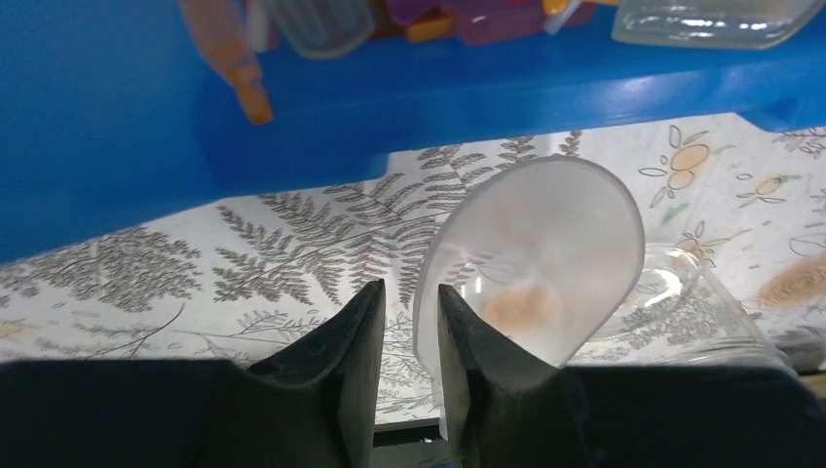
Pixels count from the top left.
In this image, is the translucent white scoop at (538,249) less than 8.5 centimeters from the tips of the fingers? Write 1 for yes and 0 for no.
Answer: 1
